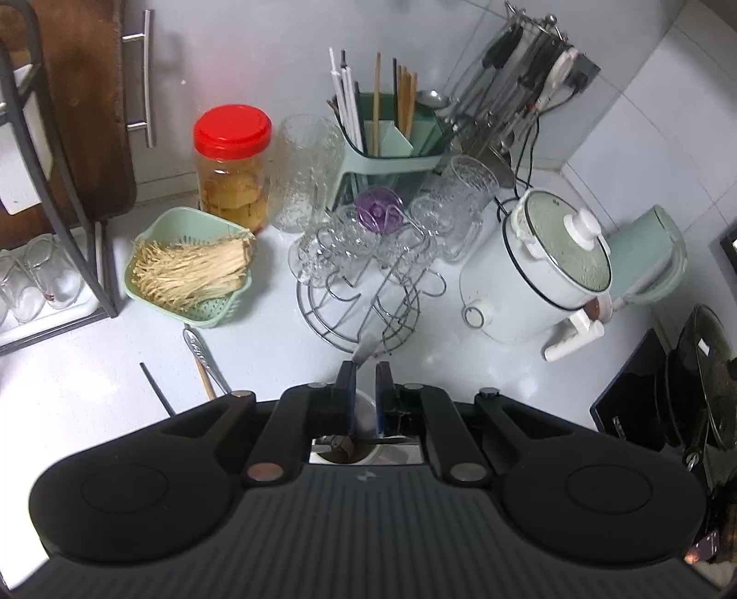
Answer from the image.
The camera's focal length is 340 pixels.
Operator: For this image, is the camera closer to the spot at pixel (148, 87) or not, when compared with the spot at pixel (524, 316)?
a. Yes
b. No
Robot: a
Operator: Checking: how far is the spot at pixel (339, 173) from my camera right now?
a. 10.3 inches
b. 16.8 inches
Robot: b
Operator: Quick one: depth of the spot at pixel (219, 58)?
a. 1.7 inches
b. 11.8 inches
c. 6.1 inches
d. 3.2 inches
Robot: b
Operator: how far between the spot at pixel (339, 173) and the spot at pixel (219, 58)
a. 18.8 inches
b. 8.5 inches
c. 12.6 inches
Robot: b
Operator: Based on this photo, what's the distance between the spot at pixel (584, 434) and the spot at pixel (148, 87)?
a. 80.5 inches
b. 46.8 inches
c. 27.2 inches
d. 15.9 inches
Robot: d
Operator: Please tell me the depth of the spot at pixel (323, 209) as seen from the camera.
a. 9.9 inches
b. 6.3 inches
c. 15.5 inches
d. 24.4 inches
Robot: c
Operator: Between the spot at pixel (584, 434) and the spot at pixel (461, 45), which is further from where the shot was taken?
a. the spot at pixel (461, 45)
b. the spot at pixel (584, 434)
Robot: a
